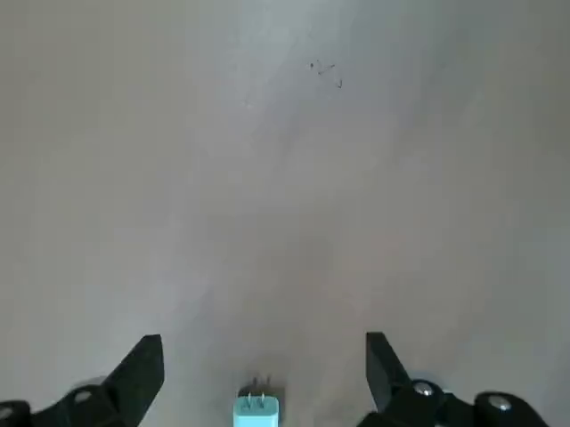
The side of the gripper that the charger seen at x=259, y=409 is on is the left.
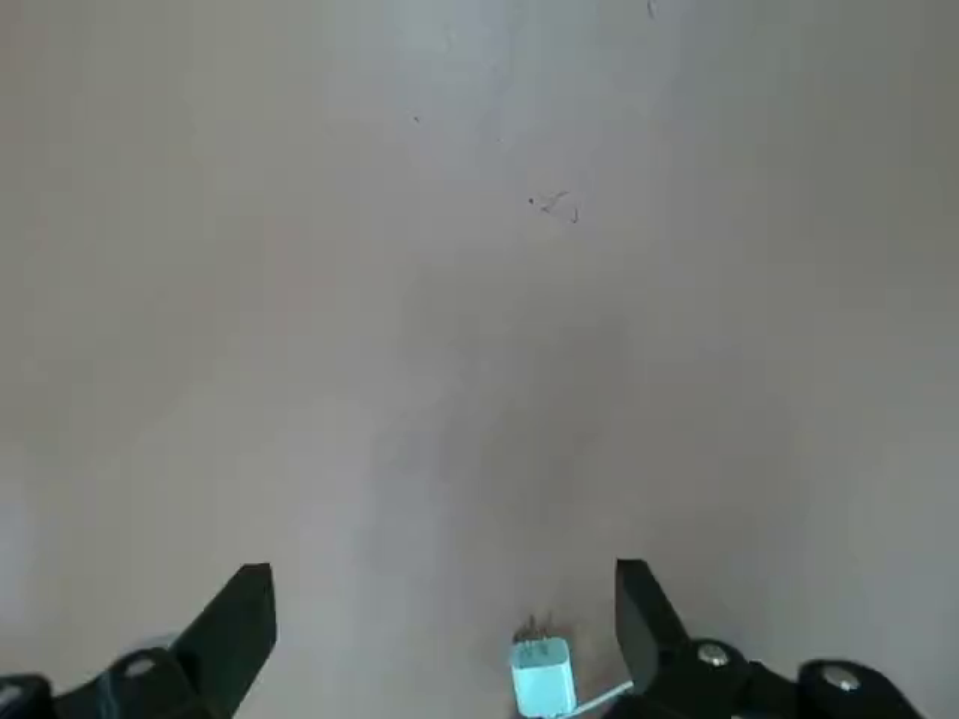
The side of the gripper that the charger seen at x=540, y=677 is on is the right.
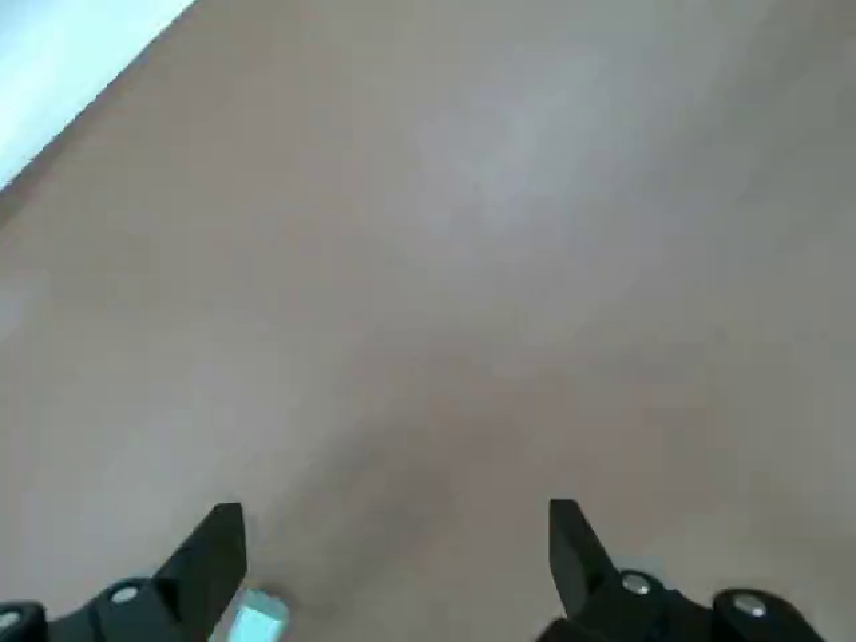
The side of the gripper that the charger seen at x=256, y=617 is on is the left.
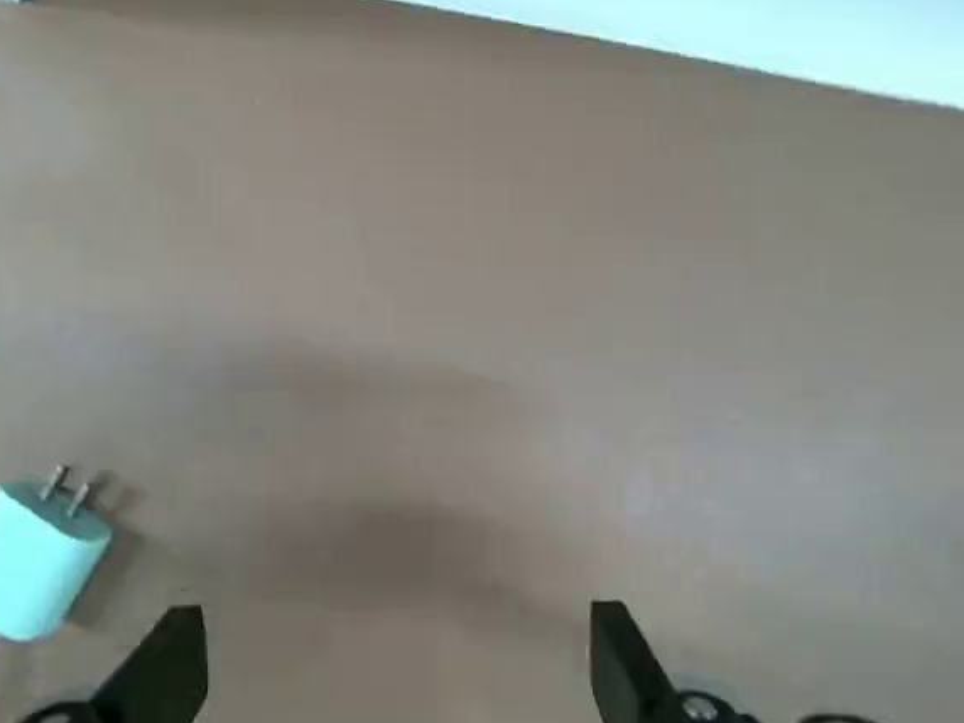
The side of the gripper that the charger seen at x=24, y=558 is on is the left.
